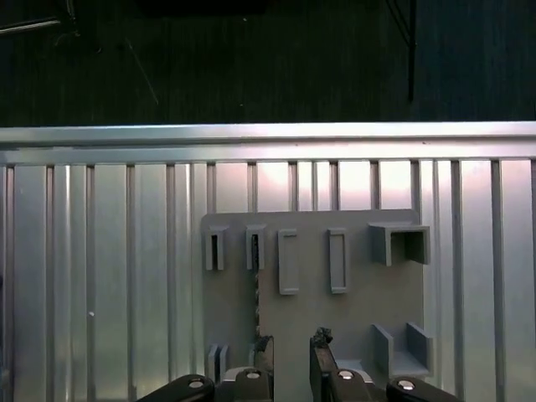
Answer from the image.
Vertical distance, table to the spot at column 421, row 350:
3.7 cm.
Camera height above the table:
32.4 cm.
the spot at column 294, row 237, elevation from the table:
1.6 cm.
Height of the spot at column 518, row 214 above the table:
0.0 cm.
